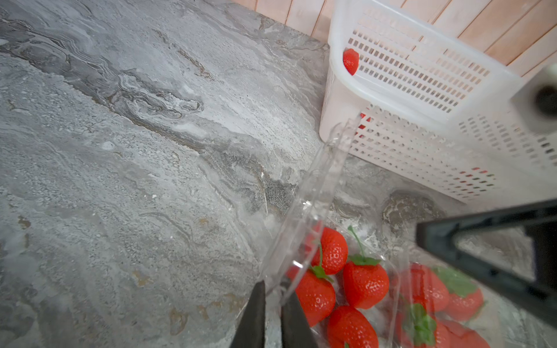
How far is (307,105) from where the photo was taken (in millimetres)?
306

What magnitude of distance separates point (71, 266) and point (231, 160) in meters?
0.152

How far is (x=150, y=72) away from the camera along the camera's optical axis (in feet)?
0.826

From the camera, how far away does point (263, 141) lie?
249 mm

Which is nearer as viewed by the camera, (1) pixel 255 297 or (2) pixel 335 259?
(1) pixel 255 297

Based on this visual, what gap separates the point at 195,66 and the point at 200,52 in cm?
3.3

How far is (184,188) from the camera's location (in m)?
0.195

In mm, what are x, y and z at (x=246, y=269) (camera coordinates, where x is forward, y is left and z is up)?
(177, 24, -78)

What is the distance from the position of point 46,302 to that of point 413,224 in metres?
0.361

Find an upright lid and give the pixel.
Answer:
(313, 193)

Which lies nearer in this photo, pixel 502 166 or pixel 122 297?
pixel 122 297

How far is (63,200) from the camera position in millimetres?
163

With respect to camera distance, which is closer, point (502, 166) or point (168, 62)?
point (502, 166)

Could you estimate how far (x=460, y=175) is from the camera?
0.795ft

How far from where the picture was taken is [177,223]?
0.179 m

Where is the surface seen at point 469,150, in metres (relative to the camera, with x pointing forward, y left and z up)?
(0.202, -0.203, 0.027)

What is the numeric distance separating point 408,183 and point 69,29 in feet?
1.638

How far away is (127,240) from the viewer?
163mm
